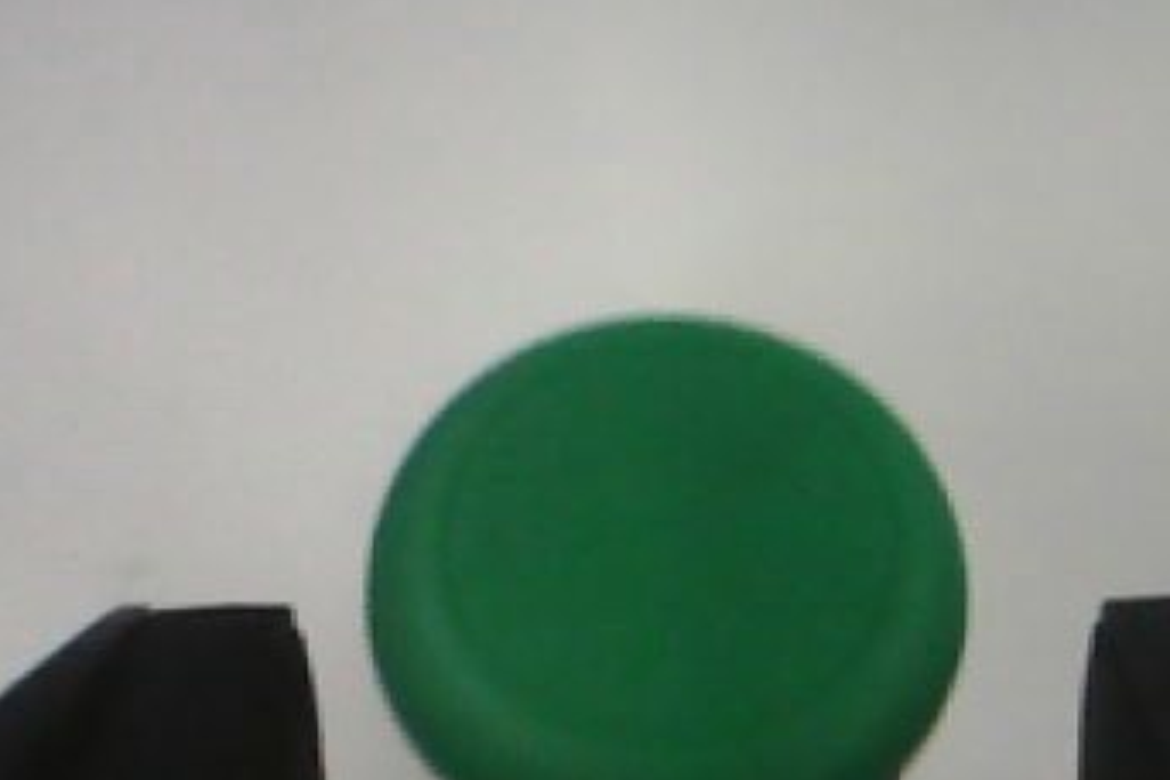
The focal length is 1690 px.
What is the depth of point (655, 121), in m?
0.245
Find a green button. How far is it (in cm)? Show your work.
Position in the image: (672, 559)
Edge pixels: (367, 596), (963, 596)
Size in the image = 963 − 367 = 596 px
Physical size ≈ 3.8 cm
Distance from the camera = focal length × physical size / size in the image = 1690 × 3.8 / 596 = 10.8 cm
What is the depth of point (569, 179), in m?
0.236
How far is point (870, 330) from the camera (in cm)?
21.9
